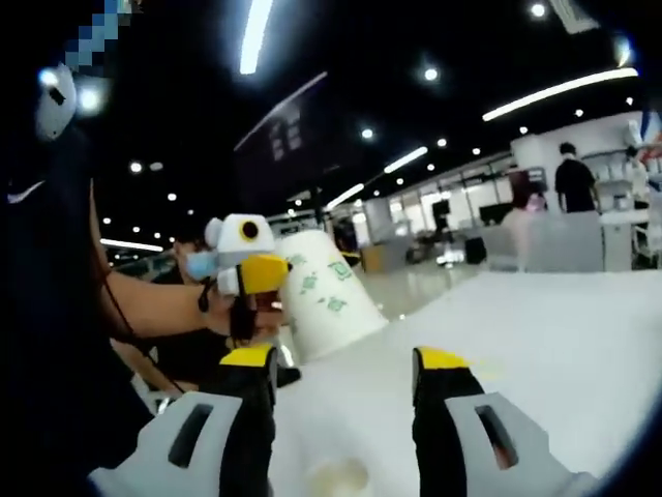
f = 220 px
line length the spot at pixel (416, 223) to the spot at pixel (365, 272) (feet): 6.0
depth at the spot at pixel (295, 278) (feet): 0.5
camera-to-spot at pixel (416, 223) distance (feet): 17.2
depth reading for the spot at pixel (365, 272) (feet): 18.6
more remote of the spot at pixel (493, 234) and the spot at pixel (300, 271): spot at pixel (493, 234)
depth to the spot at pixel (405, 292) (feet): 11.7
